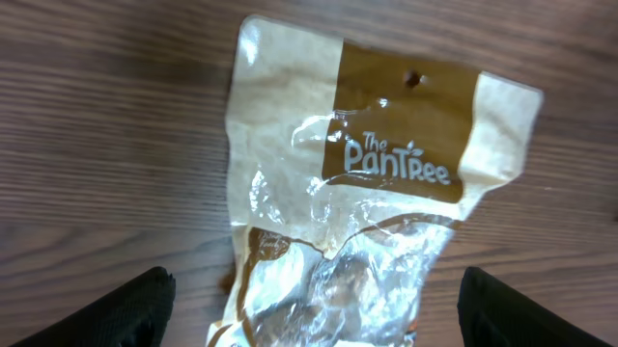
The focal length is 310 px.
Tell me if the surface at (x=269, y=23) is beyond 30 centimeters from the camera.

No

From this vantage point, how far off is the surface at (x=463, y=99), in cm? Leave out the unit.

15.1

For this image, determine the depth of the surface at (x=432, y=282). In cm, please. Leave out the unit.

21.6

Please tell me the depth of the surface at (x=86, y=247) as seen from the camera. In cm, please. Leave out the unit.

16.8

i need the depth for the surface at (x=443, y=255)
In cm, please. Leave out the unit.

20.6

At what distance from the camera does the surface at (x=79, y=322) appear, in cm? Leave out the unit.

6.1

Distance of the surface at (x=425, y=30) from the lens, in cm? Leave out the unit.

14.0

